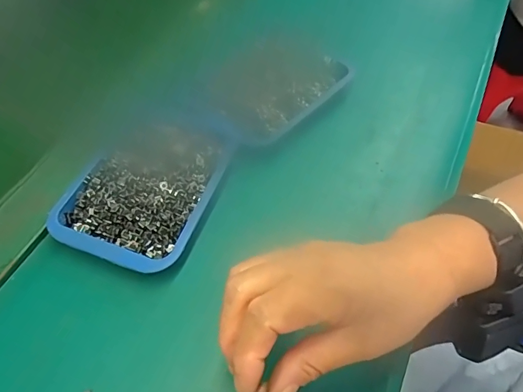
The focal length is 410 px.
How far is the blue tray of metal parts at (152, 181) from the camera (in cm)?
35.8
